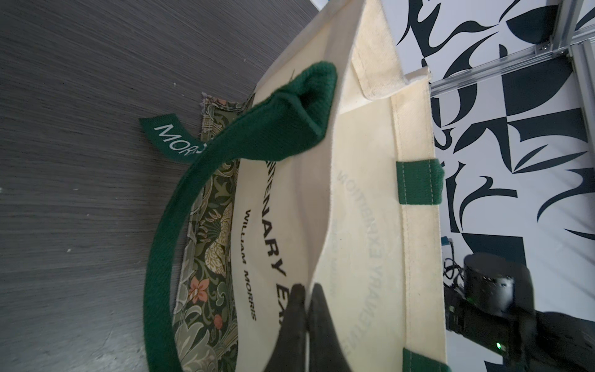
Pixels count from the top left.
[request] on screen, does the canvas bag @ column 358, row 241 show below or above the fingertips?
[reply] above
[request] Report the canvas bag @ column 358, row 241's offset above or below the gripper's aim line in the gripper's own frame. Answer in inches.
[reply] 2.7 down
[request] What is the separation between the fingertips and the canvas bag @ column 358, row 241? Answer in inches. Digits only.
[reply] 5.9
